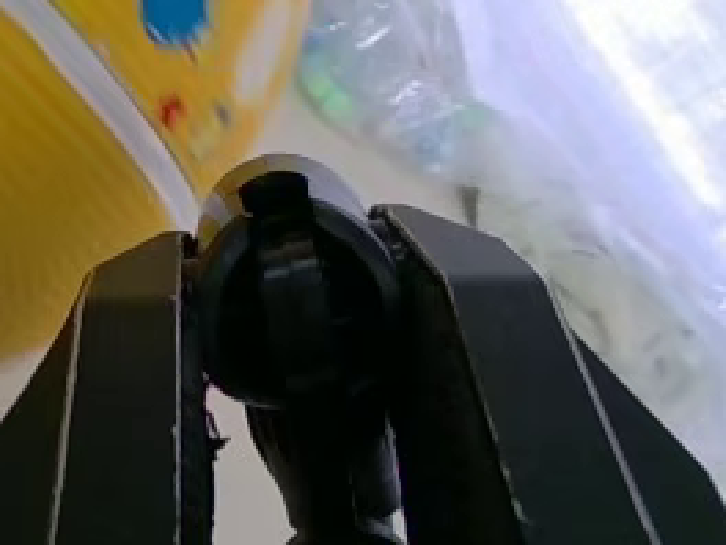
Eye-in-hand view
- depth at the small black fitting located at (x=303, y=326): 8.6 cm
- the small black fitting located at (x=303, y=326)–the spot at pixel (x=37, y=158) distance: 4.7 cm
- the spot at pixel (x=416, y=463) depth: 8.7 cm
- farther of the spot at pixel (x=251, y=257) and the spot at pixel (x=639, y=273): The spot at pixel (x=639, y=273)
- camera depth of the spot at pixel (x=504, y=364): 7.5 cm
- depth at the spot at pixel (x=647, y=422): 7.3 cm
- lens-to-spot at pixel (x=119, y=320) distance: 8.0 cm
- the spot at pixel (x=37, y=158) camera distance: 11.7 cm
